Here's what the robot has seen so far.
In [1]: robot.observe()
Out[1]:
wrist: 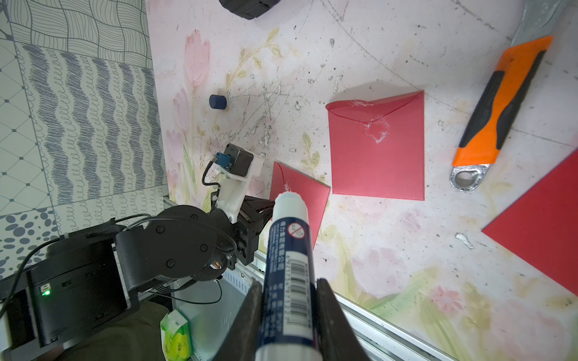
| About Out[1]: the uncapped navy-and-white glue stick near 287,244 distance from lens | 99mm |
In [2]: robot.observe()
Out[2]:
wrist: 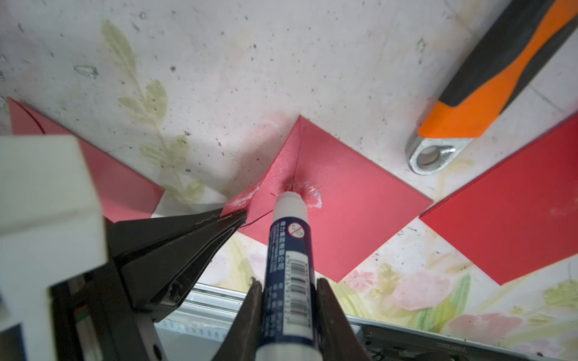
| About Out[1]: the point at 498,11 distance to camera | 168mm |
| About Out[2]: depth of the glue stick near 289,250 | 96mm |
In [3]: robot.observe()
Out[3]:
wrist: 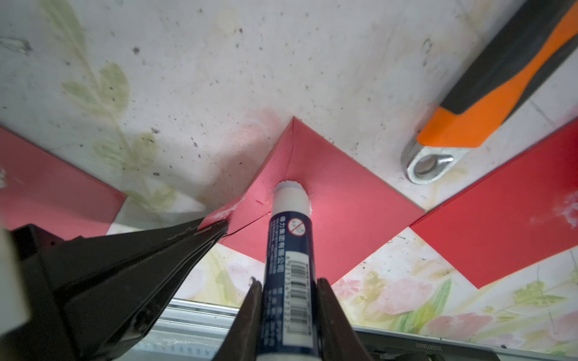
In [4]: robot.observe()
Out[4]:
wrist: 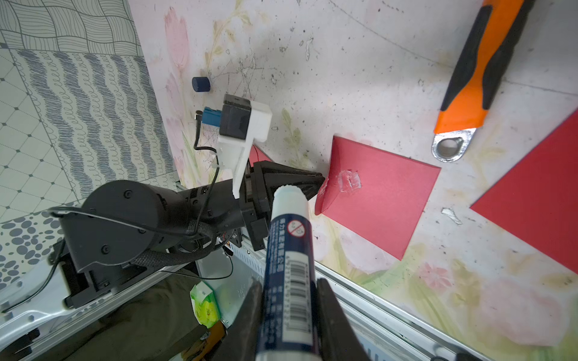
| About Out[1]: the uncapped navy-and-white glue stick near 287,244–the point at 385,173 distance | 189mm |
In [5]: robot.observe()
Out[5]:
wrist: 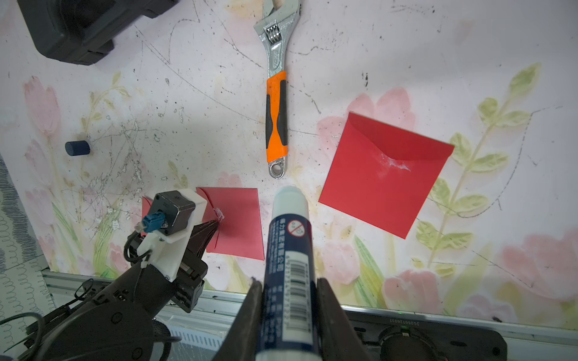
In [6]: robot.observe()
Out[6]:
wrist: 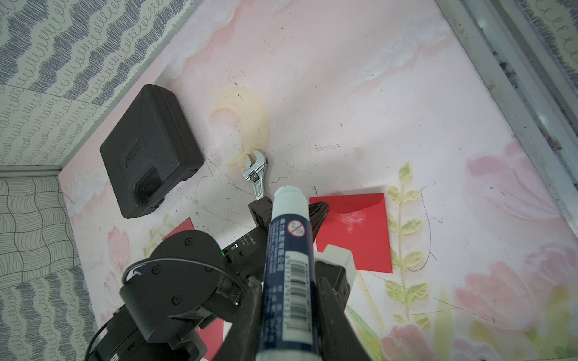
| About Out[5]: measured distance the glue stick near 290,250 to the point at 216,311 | 374mm |
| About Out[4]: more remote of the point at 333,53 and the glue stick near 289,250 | the point at 333,53 |
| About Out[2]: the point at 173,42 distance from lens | 110mm |
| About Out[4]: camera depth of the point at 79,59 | 527mm |
